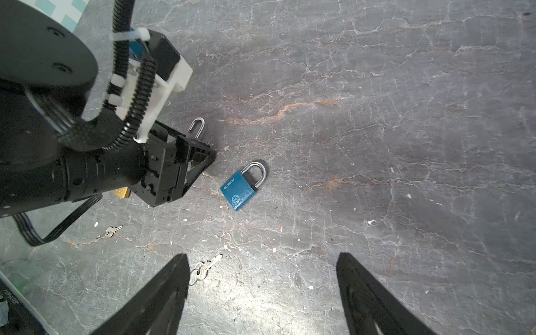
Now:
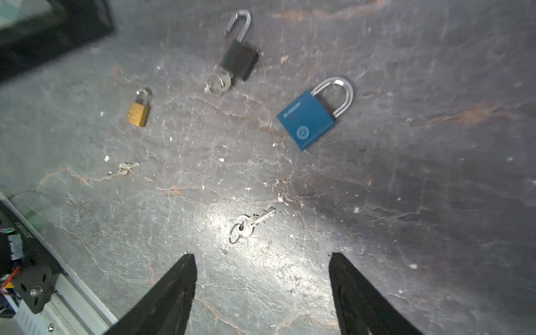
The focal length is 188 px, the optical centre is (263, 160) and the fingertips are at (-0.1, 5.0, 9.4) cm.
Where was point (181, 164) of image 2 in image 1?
[155, 225]
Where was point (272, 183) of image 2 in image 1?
[220, 235]
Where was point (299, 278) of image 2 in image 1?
[239, 308]
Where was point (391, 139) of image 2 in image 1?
[291, 199]
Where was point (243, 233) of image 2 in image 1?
[200, 276]
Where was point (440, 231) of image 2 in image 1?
[323, 260]
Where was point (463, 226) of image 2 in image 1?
[336, 255]
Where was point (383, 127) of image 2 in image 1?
[286, 192]
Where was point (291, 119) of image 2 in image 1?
[229, 189]
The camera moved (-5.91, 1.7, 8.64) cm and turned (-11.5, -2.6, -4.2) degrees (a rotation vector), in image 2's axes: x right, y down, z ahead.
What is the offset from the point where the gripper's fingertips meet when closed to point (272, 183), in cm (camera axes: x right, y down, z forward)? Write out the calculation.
Same point in image 1: (220, 235)
Lens distortion: small
Without the rotation = (220, 235) rotated by (11.5, 2.6, 4.2) degrees = (227, 191)
Shift in x = 227 − 272 = -45 px
Pixels from centre = 227 − 263 = -36 px
Depth = (focal length × move right − pixels from centre × move ahead) / shift = (188 × (-5.91) − (-36) × 8.64) / (-45) = (-1111.08 − (-311.04)) / (-45) = -800.04 / (-45) = 17.8 cm
Right of the camera ≈ 0.9 cm
Down from the camera ≈ 2.0 cm
Offset = (right, down, depth) − fingertips = (0.9, 2.0, 17.8) − (-0.1, 5.0, 9.4) = (1.0, -3.0, 8.4) cm
Between the fingers? no
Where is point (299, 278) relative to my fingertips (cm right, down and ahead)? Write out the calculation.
Same point in image 1: (239, 308)
Lens distortion: small
Without the rotation = (239, 308) rotated by (11.5, 2.6, 4.2) degrees = (242, 253)
Shift in x = 242 − 299 = -57 px
Pixels from centre = 242 − 263 = -21 px
Depth = (focal length × move right − pixels from centre × move ahead) / shift = (188 × (-5.91) − (-21) × 8.64) / (-57) = (-1111.08 − (-181.44)) / (-57) = -929.64 / (-57) = 16.3 cm
Right of the camera ≈ 3.1 cm
Down from the camera ≈ 9.6 cm
Offset = (right, down, depth) − fingertips = (3.1, 9.6, 16.3) − (-0.1, 5.0, 9.4) = (3.2, 4.6, 6.9) cm
Between the fingers? no
